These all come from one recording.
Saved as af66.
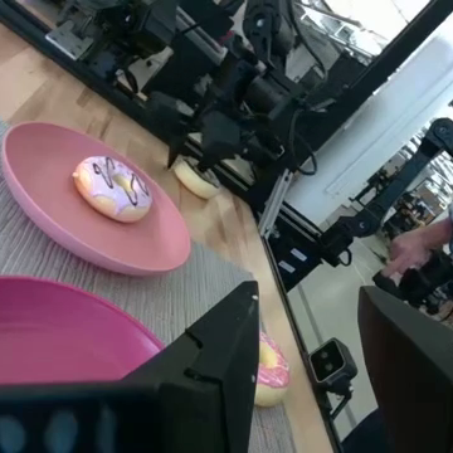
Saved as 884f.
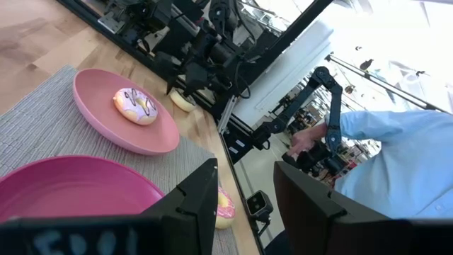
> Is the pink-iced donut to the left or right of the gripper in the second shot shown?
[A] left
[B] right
A
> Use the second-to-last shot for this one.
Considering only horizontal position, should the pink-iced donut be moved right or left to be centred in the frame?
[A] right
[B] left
A
